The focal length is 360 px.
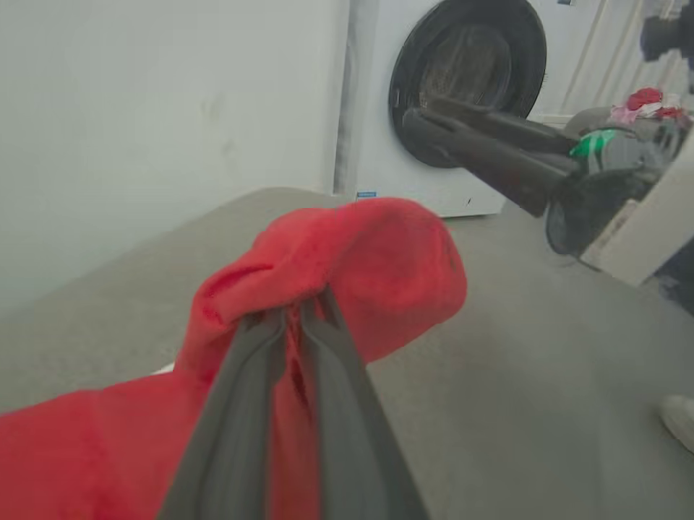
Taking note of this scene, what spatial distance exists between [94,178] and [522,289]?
0.598 metres

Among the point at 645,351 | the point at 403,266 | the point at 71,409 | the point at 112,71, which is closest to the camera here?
the point at 403,266

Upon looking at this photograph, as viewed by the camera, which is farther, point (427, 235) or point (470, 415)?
point (470, 415)

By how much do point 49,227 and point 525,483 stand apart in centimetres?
60.6

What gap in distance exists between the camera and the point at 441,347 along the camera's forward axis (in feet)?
1.056

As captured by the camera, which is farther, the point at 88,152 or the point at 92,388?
the point at 88,152

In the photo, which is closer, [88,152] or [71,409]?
[71,409]

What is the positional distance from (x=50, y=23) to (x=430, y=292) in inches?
21.36

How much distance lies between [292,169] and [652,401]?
761mm

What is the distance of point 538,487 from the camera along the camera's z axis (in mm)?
240

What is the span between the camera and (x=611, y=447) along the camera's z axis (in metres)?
0.276

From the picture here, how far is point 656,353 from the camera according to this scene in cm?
36.9

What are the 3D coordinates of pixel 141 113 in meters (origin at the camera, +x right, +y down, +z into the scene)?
(-0.318, -0.228, 0.509)

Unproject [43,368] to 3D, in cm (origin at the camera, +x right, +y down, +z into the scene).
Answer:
(-22.2, 8.1, 23.4)

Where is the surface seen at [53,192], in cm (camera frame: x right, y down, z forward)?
(-40.4, -9.3, 43.9)

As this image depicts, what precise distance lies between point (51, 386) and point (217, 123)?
0.544m

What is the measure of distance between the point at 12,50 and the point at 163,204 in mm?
295

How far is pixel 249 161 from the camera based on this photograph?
2.455 ft

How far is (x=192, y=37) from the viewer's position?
0.537m

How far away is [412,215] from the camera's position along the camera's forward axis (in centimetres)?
13.6

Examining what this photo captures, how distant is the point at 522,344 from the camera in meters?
0.351

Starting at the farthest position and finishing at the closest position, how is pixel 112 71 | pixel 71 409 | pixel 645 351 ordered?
pixel 112 71
pixel 645 351
pixel 71 409

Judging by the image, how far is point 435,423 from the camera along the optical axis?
0.258 m
